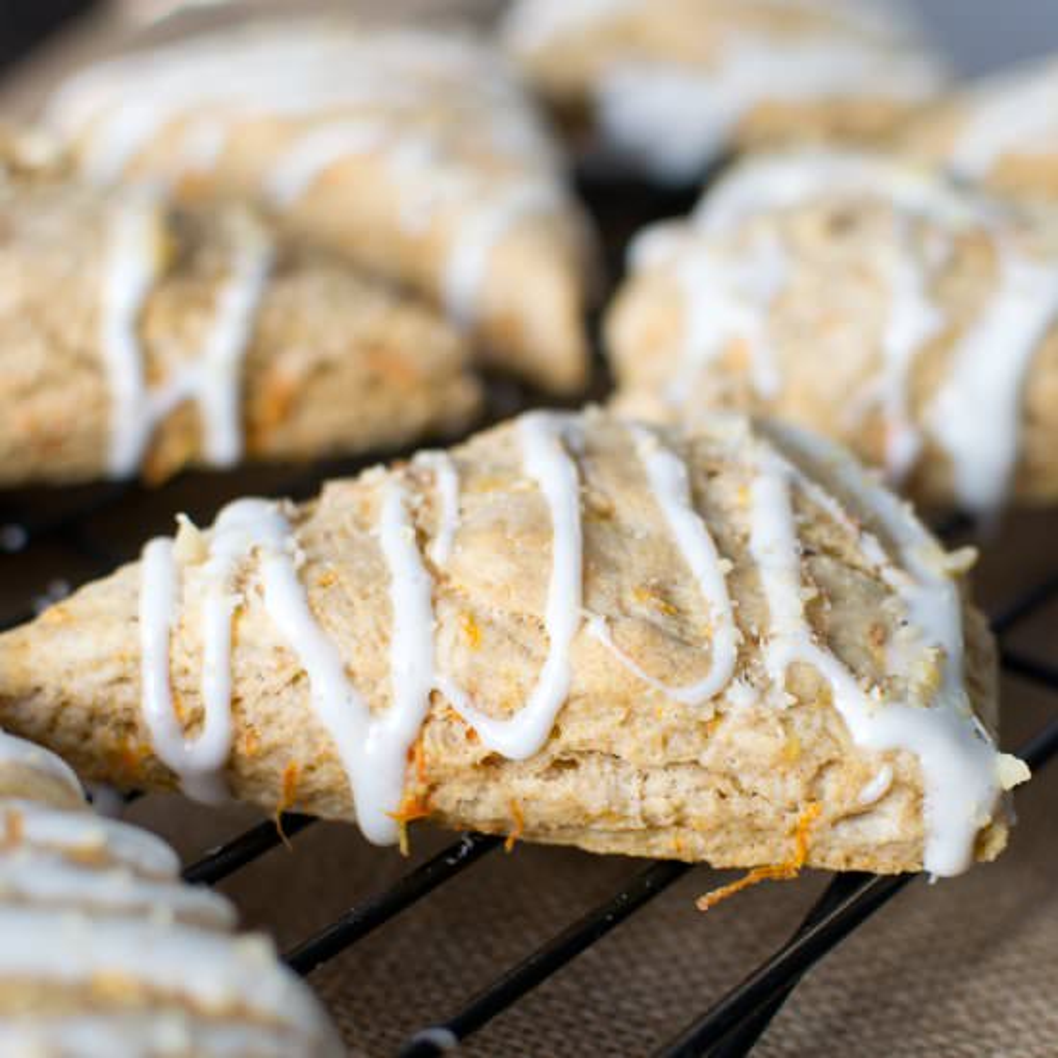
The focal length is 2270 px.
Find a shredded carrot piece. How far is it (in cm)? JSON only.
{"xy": [774, 868], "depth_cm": 23.7}
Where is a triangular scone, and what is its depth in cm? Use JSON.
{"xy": [364, 164], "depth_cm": 37.5}
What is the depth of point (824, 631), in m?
0.24
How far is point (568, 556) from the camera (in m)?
0.24
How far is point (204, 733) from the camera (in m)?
0.24
